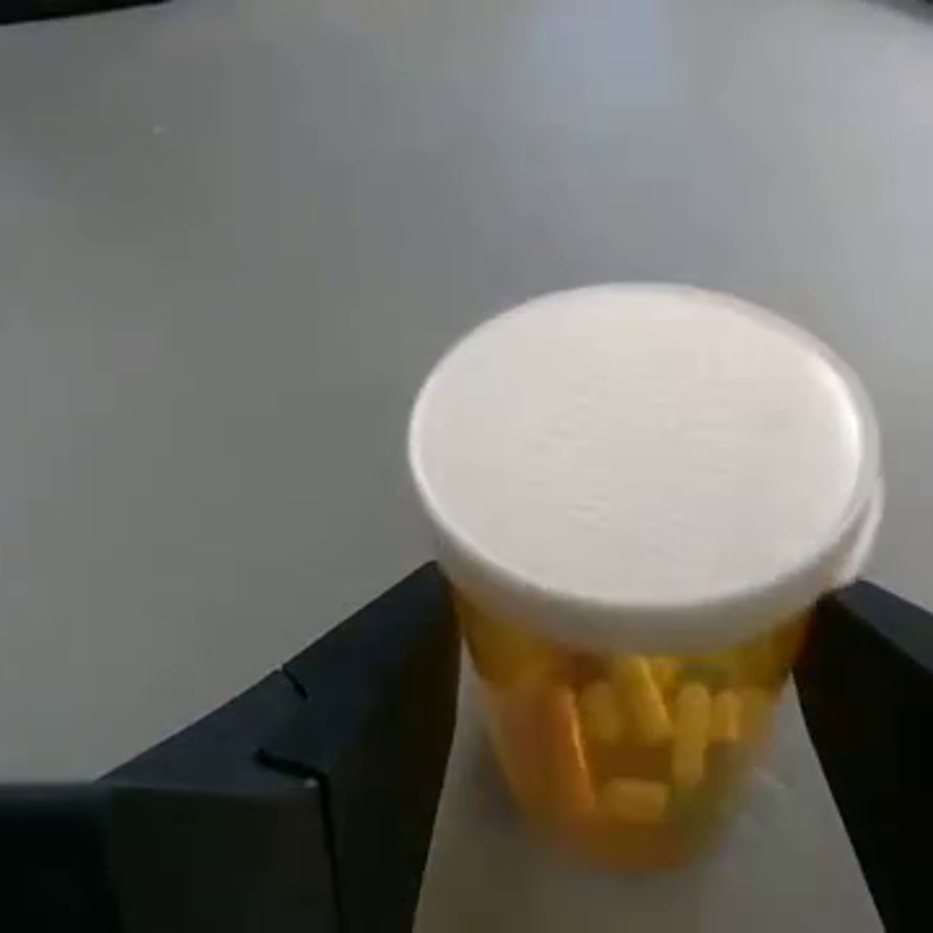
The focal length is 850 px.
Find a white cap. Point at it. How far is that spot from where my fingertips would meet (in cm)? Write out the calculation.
Where the fingertips would meet: pixel (646, 608), depth ≈ 10.9 cm
White cap: pixel (646, 439), depth ≈ 7.6 cm
Forward = object depth - fingertip depth = 7.6 - 10.9 = -3.3 cm
Right of the fingertips ≈ -0.3 cm
Down from the fingertips ≈ -2.1 cm
Distance = sqrt(forward^2 + right^2 + down^2) = sqrt((-3.3)^2 + (-0.3)^2 + (-2.1)^2) = 3.9 cm
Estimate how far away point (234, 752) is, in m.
0.062
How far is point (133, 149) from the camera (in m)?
0.292
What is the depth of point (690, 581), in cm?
6.6
